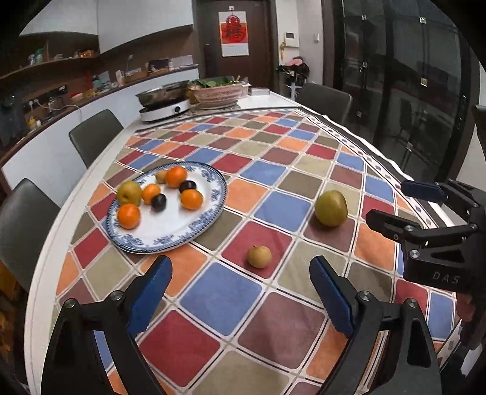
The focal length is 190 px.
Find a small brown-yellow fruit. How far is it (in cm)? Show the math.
Pixel: (258, 255)
Edges: (247, 256), (271, 257)
Apparent size = √((271 - 247)² + (257 - 256)²) = 24 px
Physical size ≈ 2.6 cm
Depth = focal length × physical size / apparent size = 190 × 2.6 / 24 = 20.6 cm
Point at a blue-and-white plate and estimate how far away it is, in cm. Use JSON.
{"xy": [164, 231], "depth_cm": 25.1}
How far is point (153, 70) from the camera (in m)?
1.45
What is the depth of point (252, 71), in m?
1.95
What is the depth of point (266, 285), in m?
0.19
